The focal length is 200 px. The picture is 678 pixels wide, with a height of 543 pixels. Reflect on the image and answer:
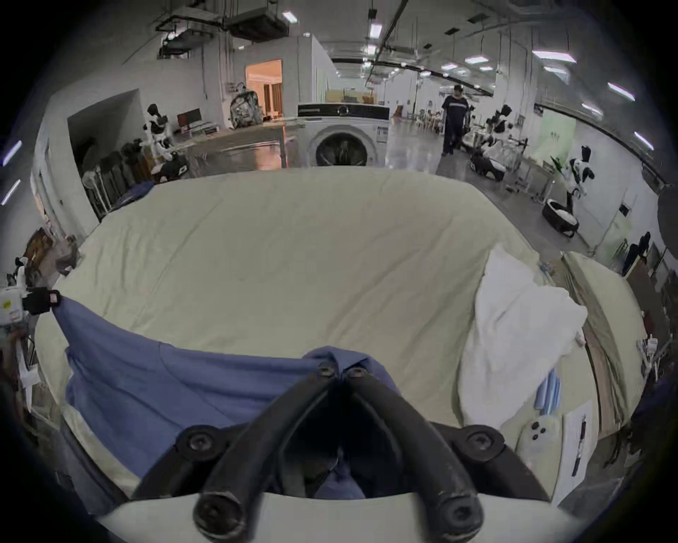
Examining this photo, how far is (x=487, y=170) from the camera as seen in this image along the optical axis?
108.91 inches

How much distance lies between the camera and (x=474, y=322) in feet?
0.95

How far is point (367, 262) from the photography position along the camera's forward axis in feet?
1.28

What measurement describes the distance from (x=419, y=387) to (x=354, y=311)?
6.08 inches

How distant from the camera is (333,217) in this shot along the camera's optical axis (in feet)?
1.62

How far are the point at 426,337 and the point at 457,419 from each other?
0.14 metres

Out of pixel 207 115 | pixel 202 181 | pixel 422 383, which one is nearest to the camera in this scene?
pixel 422 383

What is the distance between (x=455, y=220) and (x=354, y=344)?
47.4cm

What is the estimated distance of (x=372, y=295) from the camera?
1.114 feet

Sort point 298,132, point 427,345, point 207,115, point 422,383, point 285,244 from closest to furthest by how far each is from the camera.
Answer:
1. point 422,383
2. point 427,345
3. point 285,244
4. point 298,132
5. point 207,115

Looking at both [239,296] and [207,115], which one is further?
[207,115]

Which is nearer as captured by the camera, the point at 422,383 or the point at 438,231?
the point at 422,383

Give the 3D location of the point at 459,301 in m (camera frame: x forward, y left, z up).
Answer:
(0.327, -0.223, -0.055)

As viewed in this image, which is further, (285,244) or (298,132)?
(298,132)

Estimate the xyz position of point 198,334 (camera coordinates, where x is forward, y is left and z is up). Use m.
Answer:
(0.278, 0.240, -0.108)

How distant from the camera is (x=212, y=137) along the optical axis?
92.4cm

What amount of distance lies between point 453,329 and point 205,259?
520mm

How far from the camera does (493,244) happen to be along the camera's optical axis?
0.45 meters

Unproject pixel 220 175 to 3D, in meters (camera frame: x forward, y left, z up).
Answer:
(0.797, 0.574, 0.467)

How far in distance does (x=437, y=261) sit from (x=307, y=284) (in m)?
0.28

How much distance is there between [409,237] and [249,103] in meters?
1.33

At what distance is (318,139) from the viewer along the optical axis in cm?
113.0

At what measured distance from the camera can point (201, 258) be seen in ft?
1.29
